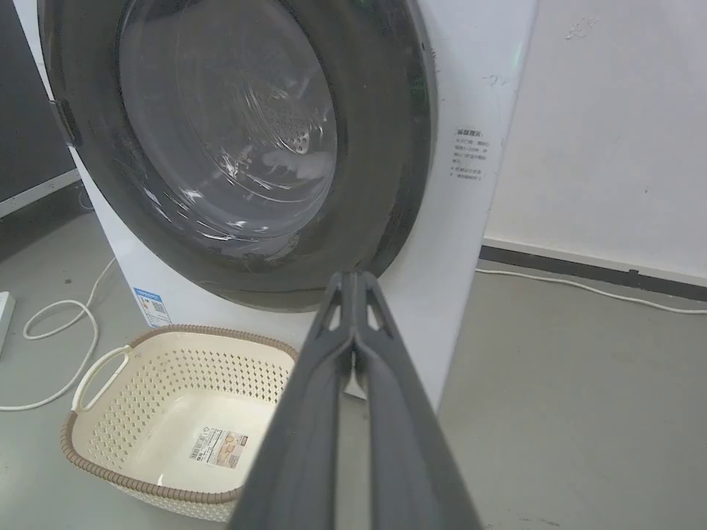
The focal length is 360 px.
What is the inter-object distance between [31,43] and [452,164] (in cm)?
55.9

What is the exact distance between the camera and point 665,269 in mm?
846

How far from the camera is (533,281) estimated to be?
93.0 cm

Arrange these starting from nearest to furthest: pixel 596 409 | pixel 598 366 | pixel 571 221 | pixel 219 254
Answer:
pixel 219 254, pixel 596 409, pixel 598 366, pixel 571 221

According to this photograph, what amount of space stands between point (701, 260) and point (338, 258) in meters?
0.906

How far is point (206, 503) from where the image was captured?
391 mm

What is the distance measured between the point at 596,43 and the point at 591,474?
0.757 metres

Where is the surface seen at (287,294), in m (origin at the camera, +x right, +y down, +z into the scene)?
(-0.087, 0.039, 0.466)

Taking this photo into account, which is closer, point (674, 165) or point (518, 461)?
point (518, 461)

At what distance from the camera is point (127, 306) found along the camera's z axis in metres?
0.851

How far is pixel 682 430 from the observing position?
60.8 cm

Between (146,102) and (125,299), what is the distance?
0.592 m

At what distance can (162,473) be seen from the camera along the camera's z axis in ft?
1.776

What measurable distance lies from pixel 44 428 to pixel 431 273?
0.721 meters

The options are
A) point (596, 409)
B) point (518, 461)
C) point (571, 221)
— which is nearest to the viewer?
point (518, 461)

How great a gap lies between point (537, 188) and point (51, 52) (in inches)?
35.94

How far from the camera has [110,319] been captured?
818 mm

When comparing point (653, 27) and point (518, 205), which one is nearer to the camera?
point (653, 27)

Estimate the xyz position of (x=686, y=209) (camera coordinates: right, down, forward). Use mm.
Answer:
(716, -120, 765)

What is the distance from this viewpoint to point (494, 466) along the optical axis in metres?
0.569

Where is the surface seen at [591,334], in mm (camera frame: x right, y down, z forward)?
(515, 151, 788)

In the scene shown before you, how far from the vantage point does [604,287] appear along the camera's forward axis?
0.896m

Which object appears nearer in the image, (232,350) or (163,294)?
(232,350)
